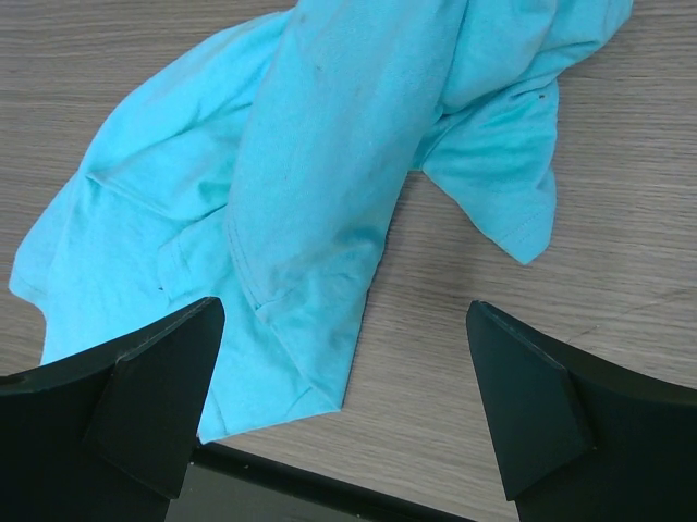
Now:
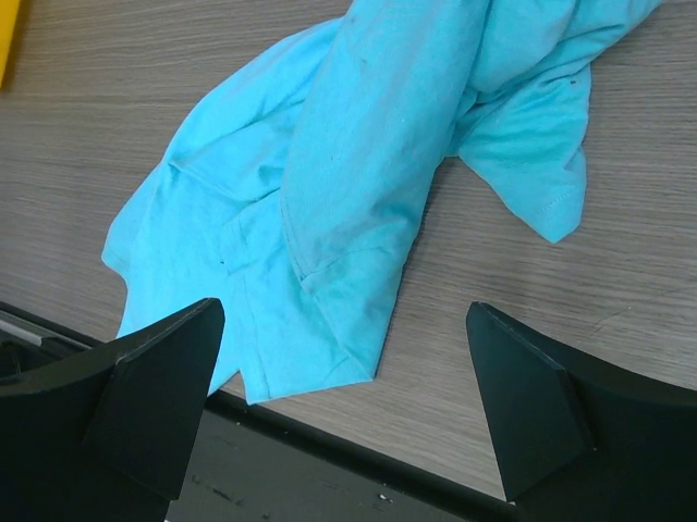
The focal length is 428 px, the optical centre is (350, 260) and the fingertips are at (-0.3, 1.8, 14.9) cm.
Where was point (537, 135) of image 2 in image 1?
[506, 151]
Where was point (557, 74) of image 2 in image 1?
[526, 88]
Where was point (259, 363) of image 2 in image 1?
[212, 399]
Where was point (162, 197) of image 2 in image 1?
[82, 216]
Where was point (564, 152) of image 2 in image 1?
[535, 171]
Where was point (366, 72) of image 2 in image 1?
[321, 82]
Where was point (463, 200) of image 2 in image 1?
[428, 217]
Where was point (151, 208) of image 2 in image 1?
[69, 228]
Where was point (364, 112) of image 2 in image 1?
[321, 128]
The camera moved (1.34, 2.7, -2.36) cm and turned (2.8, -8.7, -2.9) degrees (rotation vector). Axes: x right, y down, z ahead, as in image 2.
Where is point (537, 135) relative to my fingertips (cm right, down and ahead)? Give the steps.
Same point in image 1: (506, 151)
Lens distortion: small
With the camera's turn undone = (506, 151) rotated by (-2.8, 8.7, 2.9) degrees = (588, 176)
Parallax in x = 588 - 537 = 51 px
Pixels from centre = 588 - 350 = 238 px
Depth = (focal length × move right - pixels from centre × move ahead) / parallax = (428 × 1.34 - 238 × (-2.36)) / 51 = (573.52 - (-561.68)) / 51 = 1135.2 / 51 = 22.3 cm
Right of the camera = (x - centre x) × depth / focal length = (537 - 350) × 22.3 / 428 = 9.7 cm
Down from the camera = (y - centre y) × depth / focal length = (135 - 260) × 22.3 / 428 = -6.5 cm
From the fingertips = (right, down, depth) - fingertips = (9.7, -6.5, 22.3) - (-0.3, 1.8, 14.9) = (10.0, -8.3, 7.4) cm
Is that point where the fingertips would close? no
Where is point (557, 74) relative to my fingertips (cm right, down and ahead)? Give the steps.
Same point in image 1: (526, 88)
Lens distortion: small
With the camera's turn undone = (526, 88) rotated by (-2.8, 8.7, 2.9) degrees = (612, 111)
Parallax in x = 612 - 557 = 55 px
Pixels from centre = 612 - 350 = 262 px
Depth = (focal length × move right - pixels from centre × move ahead) / parallax = (428 × 1.34 - 262 × (-2.36)) / 55 = (573.52 - (-618.32)) / 55 = 1191.84 / 55 = 21.7 cm
Right of the camera ≈ 10.6 cm
Down from the camera ≈ -9.5 cm
From the fingertips = (right, down, depth) - fingertips = (10.6, -9.5, 21.7) - (-0.3, 1.8, 14.9) = (10.9, -11.3, 6.8) cm
Is that point where the fingertips would close? no
